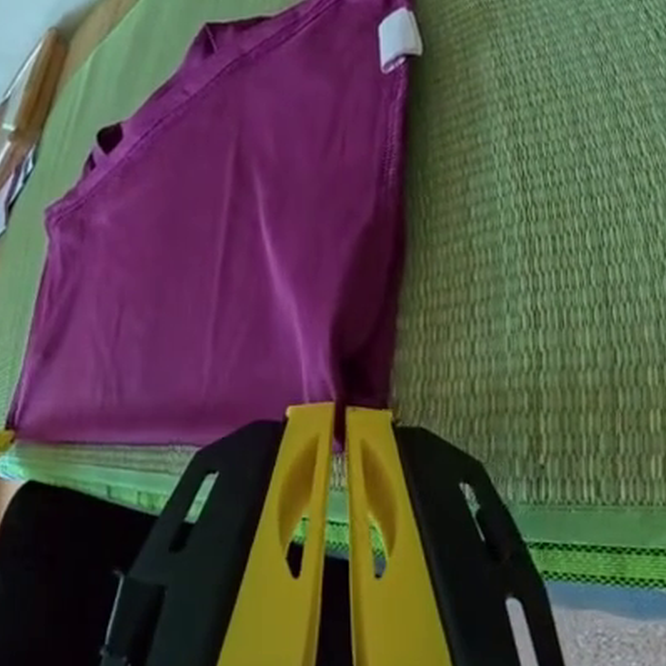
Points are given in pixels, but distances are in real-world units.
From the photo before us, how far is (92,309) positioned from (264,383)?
0.348 metres

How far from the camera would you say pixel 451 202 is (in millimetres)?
278

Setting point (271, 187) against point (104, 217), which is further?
point (104, 217)

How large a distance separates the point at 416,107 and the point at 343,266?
0.451ft

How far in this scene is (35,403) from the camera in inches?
24.08

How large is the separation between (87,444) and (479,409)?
434 mm

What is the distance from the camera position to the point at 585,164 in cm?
23.2

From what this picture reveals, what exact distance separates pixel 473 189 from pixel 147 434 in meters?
0.324

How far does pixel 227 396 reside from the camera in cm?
33.5

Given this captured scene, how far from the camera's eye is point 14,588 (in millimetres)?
485

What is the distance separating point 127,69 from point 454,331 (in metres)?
0.818

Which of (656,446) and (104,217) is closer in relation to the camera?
(656,446)

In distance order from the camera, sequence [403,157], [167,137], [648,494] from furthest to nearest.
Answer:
1. [167,137]
2. [403,157]
3. [648,494]

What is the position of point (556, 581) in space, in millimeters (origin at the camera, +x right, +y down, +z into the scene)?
(108, 114, 186)

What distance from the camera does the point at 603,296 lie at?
20.9cm

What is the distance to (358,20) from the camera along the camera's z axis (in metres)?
0.342

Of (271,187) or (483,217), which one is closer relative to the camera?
(483,217)

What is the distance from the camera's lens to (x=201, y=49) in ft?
1.524

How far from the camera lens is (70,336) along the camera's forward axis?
0.577 m

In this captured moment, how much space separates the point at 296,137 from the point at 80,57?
109.2cm

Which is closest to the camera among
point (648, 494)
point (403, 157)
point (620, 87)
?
point (648, 494)

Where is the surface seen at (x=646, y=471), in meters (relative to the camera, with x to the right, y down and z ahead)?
(0.140, 0.055, 0.174)

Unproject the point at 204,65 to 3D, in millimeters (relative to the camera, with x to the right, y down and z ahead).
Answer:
(-135, -292, 464)
